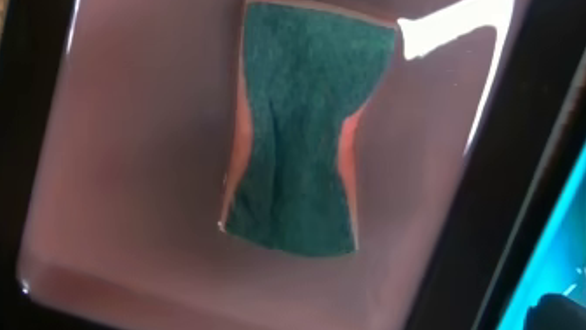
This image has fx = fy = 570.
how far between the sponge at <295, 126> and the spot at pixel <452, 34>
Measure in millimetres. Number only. 73
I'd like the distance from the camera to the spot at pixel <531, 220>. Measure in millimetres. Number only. 241
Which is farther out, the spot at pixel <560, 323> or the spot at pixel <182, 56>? spot at pixel <182, 56>
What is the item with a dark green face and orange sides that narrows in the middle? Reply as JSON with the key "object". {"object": "sponge"}
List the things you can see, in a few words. sponge, pinkish tray with dark surround, bright blue object
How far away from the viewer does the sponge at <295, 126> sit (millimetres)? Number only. 205
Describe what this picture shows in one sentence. A green and orange sponge with a pinched-in middle lies in a shiny pinkish tray with dark edges around it, and something bright blue is at the right.
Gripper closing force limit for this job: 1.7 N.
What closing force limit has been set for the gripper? The gripper's closing force limit is 1.7 N.
